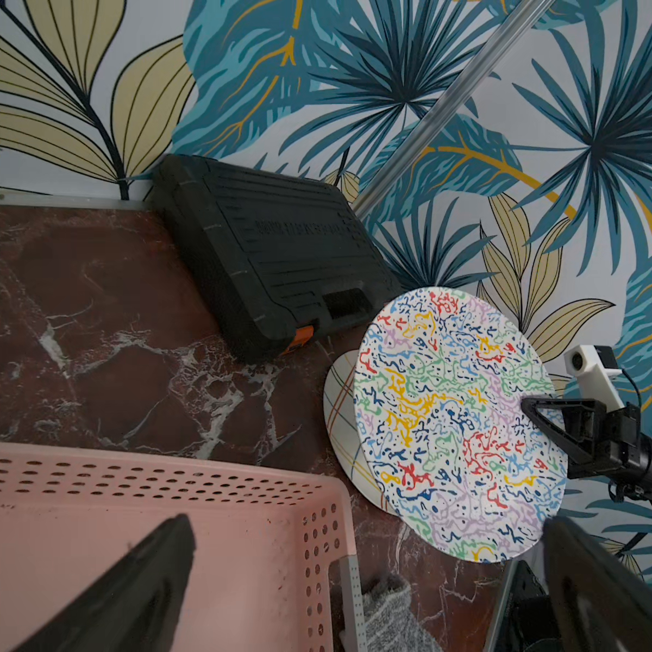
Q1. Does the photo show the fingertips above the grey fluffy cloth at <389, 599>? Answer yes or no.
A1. yes

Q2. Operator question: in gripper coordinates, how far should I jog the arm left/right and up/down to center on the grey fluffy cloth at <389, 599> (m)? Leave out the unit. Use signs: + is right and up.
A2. +0.026, -0.335

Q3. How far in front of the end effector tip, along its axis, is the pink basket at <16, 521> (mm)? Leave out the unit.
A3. 114

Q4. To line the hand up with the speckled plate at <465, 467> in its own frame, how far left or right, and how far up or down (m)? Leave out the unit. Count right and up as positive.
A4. +0.097, -0.186

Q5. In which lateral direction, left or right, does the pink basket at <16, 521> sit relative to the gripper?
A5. left

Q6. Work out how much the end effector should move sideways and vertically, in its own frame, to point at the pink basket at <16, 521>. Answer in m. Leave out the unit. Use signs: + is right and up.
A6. -0.253, -0.151

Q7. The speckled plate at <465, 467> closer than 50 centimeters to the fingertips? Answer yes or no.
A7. yes

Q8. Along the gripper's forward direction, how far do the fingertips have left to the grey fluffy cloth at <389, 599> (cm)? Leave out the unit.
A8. 16.3

